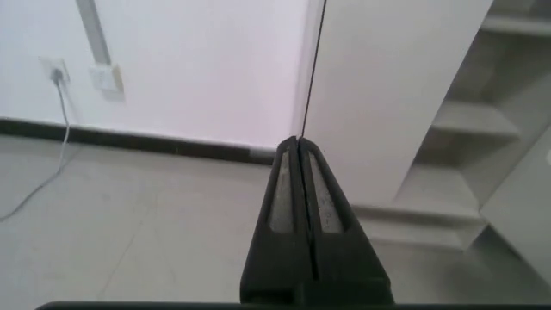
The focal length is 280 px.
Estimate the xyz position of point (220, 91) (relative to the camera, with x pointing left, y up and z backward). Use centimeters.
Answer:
(13.7, 17.6, -73.8)

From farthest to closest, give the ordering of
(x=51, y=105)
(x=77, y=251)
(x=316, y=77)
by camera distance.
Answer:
(x=51, y=105) → (x=77, y=251) → (x=316, y=77)

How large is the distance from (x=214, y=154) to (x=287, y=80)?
1.031 ft

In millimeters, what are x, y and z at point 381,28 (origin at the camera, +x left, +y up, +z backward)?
(-160, 189, -404)

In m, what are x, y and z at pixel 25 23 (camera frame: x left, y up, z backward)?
(0.598, 0.326, -0.670)

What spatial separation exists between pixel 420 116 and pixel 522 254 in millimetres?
382

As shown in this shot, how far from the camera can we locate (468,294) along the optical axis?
0.626 meters

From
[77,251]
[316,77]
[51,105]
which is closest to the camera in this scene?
[316,77]

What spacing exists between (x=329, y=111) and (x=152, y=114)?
20.98 inches

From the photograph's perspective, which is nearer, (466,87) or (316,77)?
(316,77)

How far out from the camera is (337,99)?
47.2 centimetres

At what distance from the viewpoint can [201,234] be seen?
0.672m

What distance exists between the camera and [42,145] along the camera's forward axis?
853mm

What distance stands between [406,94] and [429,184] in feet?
1.043

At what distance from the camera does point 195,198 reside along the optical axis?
0.752 meters

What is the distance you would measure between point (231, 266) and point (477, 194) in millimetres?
591

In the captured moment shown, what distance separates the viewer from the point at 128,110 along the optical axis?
784 millimetres

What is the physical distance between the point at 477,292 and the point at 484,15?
1.946 feet

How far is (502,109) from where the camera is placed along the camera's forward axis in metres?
0.593

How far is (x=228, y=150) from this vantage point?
83.7 centimetres

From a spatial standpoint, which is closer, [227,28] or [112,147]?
[227,28]

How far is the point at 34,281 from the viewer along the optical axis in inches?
22.04
